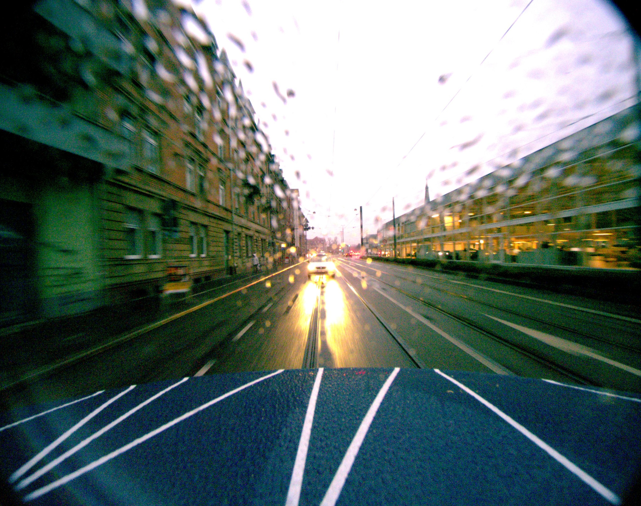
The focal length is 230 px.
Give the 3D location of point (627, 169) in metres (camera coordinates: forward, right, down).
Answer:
(14.73, 19.98, -5.64)

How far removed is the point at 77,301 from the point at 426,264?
63.0ft

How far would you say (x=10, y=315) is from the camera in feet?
16.7

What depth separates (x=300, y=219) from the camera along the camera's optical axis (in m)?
70.6

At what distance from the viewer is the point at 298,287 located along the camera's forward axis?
11165 millimetres

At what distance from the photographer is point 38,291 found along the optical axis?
5.53 metres

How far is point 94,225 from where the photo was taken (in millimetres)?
6839

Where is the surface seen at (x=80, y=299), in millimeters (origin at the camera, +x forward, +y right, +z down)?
(6415, -6862, 1243)

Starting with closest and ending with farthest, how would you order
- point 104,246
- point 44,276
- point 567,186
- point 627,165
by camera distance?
1. point 44,276
2. point 104,246
3. point 627,165
4. point 567,186

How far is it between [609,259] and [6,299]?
118 ft

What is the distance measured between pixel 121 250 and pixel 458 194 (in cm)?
2468

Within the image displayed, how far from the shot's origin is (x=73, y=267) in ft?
20.5

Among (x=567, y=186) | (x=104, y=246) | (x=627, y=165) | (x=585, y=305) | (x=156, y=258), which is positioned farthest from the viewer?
(x=567, y=186)

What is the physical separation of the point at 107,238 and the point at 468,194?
78.8 feet

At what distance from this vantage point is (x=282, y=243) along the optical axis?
37806mm

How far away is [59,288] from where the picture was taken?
5924 mm

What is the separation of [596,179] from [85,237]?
1159 inches

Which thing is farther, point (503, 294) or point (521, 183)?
point (521, 183)

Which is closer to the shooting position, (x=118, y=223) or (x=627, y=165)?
(x=118, y=223)

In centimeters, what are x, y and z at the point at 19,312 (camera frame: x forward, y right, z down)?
(525, -705, 134)

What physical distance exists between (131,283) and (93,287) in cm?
130

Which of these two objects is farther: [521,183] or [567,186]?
[567,186]

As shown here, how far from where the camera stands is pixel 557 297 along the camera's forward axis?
7.33 metres
